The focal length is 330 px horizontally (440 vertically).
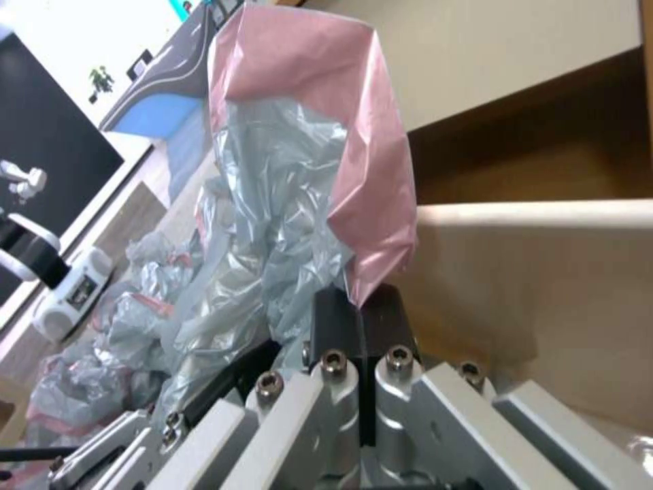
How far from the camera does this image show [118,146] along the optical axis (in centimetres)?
477.0

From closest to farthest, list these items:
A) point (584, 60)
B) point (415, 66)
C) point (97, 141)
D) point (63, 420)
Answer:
point (584, 60), point (415, 66), point (63, 420), point (97, 141)

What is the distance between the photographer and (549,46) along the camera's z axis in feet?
0.894

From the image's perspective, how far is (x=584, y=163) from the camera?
0.471 metres

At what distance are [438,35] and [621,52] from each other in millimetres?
138

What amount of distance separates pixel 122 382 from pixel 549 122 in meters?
1.072

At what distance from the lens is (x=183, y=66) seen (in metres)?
4.686

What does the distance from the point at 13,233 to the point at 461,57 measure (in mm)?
2443

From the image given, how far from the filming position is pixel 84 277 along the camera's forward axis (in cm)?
197.7

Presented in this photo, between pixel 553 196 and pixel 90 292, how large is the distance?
2356 mm

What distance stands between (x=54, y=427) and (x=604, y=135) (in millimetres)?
1208

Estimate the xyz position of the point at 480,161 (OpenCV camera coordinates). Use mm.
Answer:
(277, -116, 600)

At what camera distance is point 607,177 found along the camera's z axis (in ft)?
1.440

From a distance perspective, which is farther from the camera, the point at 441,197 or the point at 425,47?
the point at 441,197

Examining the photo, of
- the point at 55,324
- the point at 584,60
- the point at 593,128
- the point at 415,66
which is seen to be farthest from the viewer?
the point at 55,324

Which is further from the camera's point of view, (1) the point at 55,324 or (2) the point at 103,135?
(2) the point at 103,135

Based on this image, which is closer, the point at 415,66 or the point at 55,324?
the point at 415,66

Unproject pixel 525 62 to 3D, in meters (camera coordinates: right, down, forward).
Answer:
(0.173, -0.121, 0.288)

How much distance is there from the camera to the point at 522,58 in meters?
0.287

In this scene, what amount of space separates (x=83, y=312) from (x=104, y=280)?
0.180m

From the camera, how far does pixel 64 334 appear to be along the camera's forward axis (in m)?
1.935

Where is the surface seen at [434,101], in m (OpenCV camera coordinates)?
(0.112, -0.115, 0.349)

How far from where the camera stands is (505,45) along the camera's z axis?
287 millimetres
